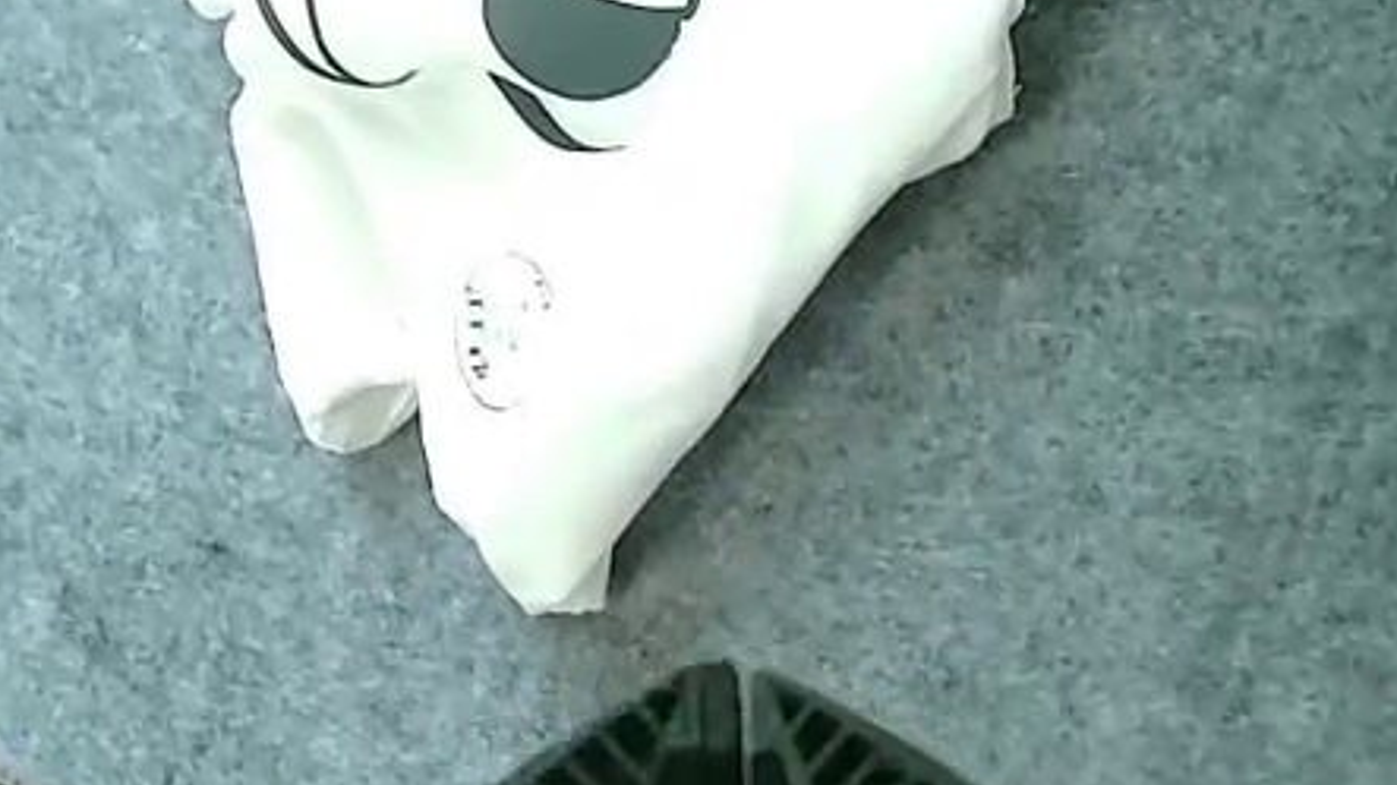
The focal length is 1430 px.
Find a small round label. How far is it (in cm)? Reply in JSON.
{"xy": [502, 307], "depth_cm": 23.2}
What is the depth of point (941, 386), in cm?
23.5
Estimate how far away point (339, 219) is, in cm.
24.7
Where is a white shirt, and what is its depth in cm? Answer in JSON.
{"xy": [610, 4], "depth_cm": 22.6}
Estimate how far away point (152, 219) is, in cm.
27.5
